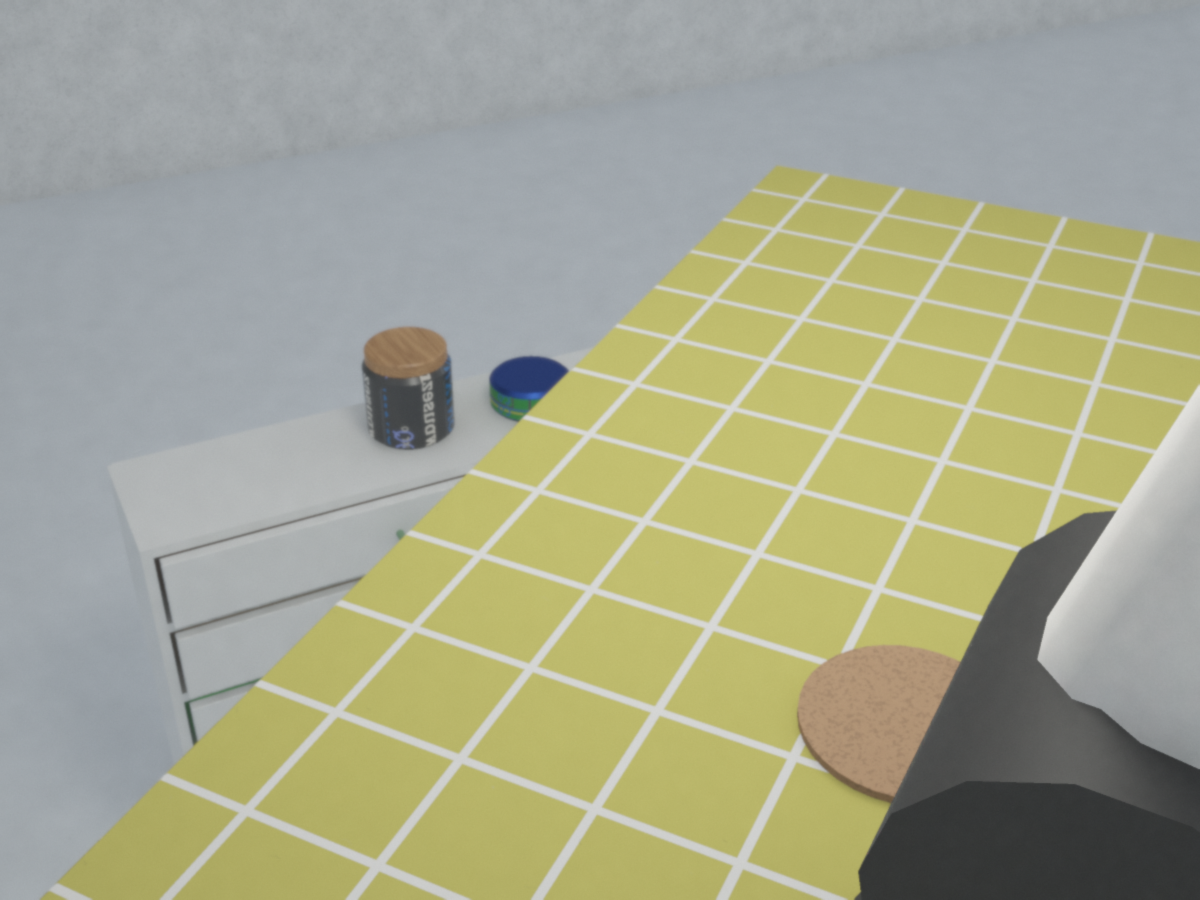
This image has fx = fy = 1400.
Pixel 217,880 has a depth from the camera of 19.5 inches.
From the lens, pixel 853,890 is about 19.4 inches away.
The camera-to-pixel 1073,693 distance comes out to 12.7 inches.
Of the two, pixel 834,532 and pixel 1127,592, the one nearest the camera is pixel 1127,592.
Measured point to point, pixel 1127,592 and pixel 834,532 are 14.3 inches apart.
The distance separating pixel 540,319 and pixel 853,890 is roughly 83.2 inches.
